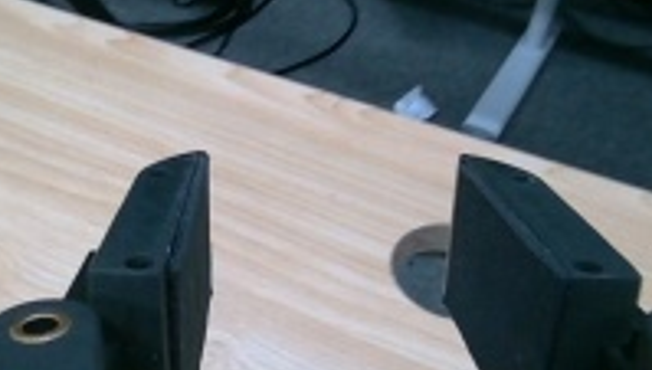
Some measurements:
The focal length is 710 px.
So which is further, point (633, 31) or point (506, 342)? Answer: The farther one is point (633, 31).
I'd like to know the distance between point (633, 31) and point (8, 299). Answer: Estimated: 1.645 m.
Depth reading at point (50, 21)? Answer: The depth is 0.405 m.
